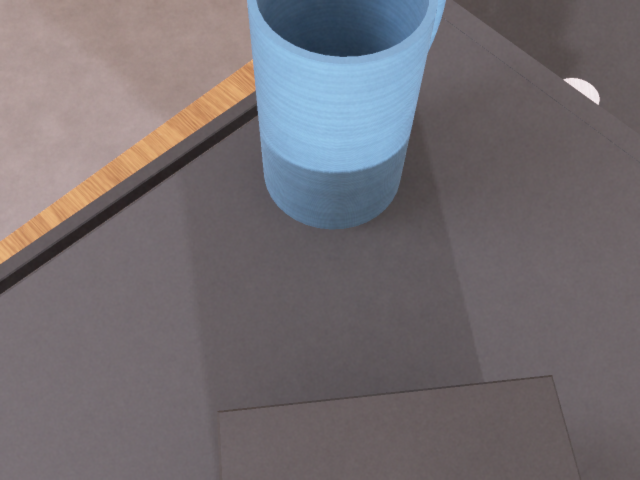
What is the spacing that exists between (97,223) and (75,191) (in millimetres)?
190

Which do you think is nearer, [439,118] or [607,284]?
[607,284]

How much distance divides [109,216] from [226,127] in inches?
4.46

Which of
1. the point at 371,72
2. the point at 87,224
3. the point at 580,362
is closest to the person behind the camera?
the point at 371,72

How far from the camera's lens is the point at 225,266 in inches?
12.04

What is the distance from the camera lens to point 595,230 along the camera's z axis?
1.042 ft

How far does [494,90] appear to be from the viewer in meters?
0.36

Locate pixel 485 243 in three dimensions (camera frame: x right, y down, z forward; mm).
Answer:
(75, 2, 313)

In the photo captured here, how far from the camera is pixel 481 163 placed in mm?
334

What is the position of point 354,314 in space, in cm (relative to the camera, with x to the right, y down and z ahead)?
(1.5, 3.2, 29.6)

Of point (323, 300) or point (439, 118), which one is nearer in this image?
point (323, 300)

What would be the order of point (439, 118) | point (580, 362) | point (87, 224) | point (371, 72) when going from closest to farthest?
point (371, 72) < point (580, 362) < point (439, 118) < point (87, 224)

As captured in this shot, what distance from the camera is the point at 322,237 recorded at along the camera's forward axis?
31.3cm

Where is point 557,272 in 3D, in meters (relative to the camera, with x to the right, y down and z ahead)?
(0.105, 0.014, 0.307)

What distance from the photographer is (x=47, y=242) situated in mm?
493

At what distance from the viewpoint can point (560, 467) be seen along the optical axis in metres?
0.20

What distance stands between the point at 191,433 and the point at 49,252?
274 millimetres

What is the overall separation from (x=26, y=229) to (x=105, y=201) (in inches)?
7.72

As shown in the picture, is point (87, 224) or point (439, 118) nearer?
point (439, 118)

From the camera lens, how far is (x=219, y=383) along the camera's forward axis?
28.1 cm

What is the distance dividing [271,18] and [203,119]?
47.5cm

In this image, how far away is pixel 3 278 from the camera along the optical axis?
48.0 centimetres

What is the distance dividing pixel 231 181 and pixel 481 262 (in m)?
0.12
